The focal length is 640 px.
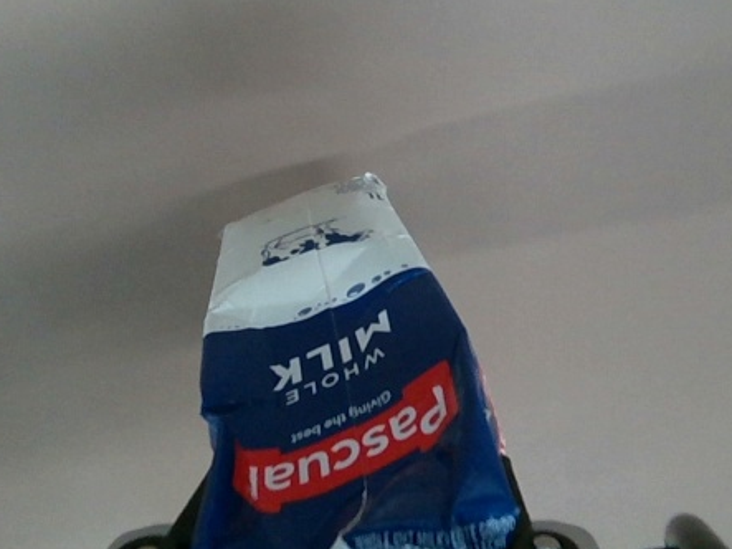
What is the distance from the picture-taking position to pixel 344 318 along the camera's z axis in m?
0.17

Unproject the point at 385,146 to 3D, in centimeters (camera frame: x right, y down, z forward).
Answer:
(1.1, -7.0, 34.7)

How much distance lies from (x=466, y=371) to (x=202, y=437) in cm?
34.0

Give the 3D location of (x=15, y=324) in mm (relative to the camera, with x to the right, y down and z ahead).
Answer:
(-207, 30, 390)

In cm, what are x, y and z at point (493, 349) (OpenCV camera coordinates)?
(8.4, 4.9, 41.8)

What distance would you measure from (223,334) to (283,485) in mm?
58

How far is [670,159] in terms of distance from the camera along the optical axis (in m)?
0.36

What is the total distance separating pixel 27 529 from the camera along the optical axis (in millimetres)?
472

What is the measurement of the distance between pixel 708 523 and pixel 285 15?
508 millimetres

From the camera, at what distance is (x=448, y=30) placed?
0.32m

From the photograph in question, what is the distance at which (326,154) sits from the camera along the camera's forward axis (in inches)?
13.71

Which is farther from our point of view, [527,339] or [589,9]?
[527,339]

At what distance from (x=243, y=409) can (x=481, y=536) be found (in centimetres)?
6.5

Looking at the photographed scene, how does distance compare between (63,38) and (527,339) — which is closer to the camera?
(63,38)

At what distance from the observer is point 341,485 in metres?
0.12

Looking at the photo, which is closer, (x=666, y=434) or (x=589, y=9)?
(x=589, y=9)

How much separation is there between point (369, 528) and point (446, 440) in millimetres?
22

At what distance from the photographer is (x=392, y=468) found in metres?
0.12

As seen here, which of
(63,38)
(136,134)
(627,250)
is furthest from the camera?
(627,250)

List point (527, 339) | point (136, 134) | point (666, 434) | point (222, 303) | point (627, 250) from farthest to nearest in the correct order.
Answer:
point (666, 434)
point (527, 339)
point (627, 250)
point (136, 134)
point (222, 303)

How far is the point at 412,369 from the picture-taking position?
144mm

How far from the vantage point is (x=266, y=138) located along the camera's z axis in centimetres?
34.2

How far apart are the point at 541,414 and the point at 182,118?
30.5 cm
